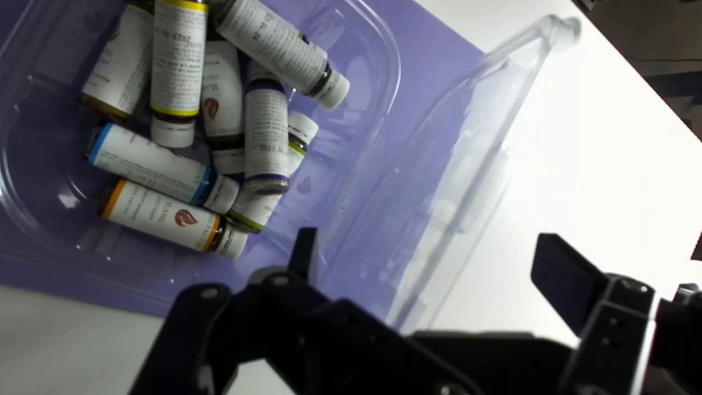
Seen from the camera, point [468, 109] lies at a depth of 32.4 cm.
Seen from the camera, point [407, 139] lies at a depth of 30.4 cm.
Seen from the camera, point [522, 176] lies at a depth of 36.2 cm.
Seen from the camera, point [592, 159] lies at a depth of 40.0 cm.
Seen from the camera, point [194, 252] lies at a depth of 24.8 cm.
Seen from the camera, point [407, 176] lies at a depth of 30.9 cm.
